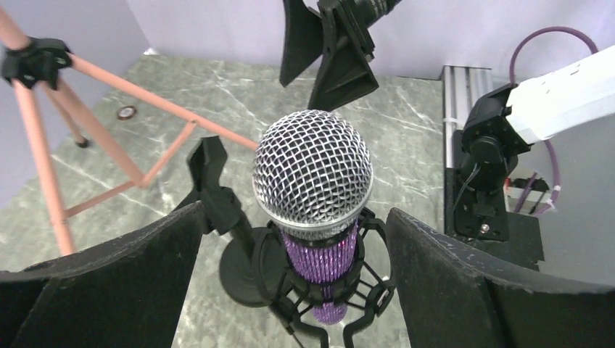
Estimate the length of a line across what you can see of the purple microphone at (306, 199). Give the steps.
Actual size ≈ 4.6 cm
Edge pixels: (271, 218), (371, 166)
Size in the image = √((371 − 271)² + (218 − 166)²) = 113 px
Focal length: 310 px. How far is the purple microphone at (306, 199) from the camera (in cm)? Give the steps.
Distance = focal length × actual size ÷ size in the image = 310 × 4.6 ÷ 113 = 12.6 cm
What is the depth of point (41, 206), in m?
0.517
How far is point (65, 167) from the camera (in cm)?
56.5
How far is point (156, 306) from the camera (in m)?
0.104
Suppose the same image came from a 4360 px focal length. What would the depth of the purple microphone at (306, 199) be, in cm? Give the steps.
Distance = focal length × actual size ÷ size in the image = 4360 × 4.6 ÷ 113 = 177.5 cm
